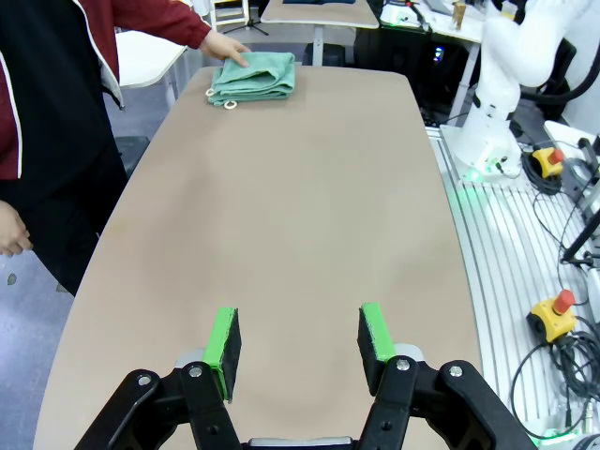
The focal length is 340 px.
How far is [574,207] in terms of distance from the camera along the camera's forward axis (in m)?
0.754

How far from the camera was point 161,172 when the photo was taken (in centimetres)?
61.3

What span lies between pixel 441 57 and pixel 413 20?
65.5 cm

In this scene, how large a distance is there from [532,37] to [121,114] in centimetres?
266.6

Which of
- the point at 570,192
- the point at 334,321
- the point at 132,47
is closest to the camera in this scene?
the point at 334,321

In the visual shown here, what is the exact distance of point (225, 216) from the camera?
0.545 metres

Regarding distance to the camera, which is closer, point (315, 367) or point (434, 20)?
point (315, 367)

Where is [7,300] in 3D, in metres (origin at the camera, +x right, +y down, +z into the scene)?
(-1.573, 0.373, 1.322)

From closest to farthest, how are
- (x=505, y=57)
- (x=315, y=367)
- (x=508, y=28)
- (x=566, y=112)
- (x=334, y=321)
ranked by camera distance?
(x=315, y=367), (x=334, y=321), (x=508, y=28), (x=505, y=57), (x=566, y=112)

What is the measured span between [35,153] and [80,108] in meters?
0.116

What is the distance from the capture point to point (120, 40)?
1150mm

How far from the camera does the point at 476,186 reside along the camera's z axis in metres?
0.791

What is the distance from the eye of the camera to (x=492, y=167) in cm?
79.0

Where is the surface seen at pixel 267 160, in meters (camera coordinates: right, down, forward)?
(-0.057, -0.132, 0.628)

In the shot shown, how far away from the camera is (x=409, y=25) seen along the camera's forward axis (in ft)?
4.945

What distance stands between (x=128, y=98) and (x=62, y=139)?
2.419 metres

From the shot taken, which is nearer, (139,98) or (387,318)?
(387,318)

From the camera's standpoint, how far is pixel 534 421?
43.6 cm

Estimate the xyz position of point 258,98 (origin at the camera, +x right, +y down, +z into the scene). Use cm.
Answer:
(-9.5, -31.4, 76.3)

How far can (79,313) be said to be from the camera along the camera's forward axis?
16.92 inches

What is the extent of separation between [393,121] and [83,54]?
0.649 m

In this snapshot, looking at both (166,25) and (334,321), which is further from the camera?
(166,25)

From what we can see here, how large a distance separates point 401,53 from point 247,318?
5.815ft
